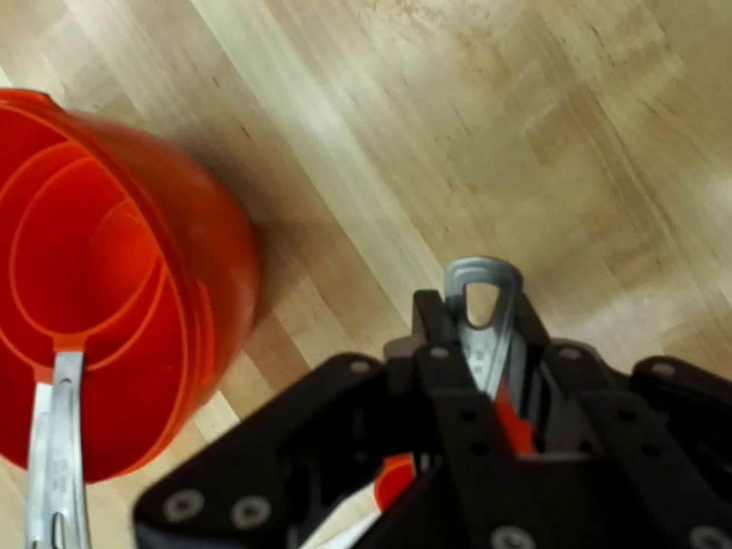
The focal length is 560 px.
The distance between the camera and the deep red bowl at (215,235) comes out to 19.6cm.
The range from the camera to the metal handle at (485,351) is 16.3cm.
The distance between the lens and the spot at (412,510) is 8.5cm.
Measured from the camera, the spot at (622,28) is 18.3cm away.
